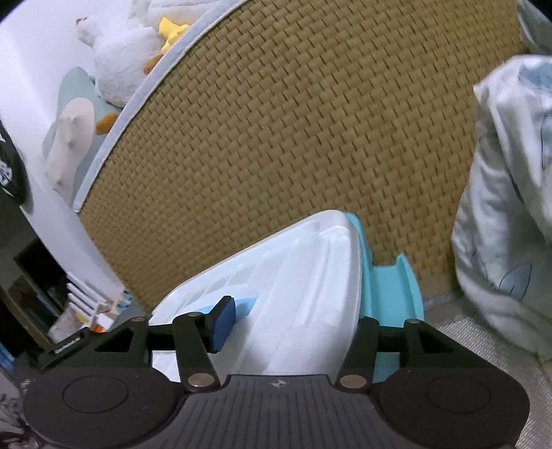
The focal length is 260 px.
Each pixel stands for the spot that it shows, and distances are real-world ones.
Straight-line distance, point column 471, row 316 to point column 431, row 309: 5.5 cm.
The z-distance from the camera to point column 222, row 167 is 30.9 cm.
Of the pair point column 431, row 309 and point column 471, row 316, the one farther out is point column 431, row 309.
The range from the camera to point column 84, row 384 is 4.3 cm.
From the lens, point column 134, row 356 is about 6.2 cm away.
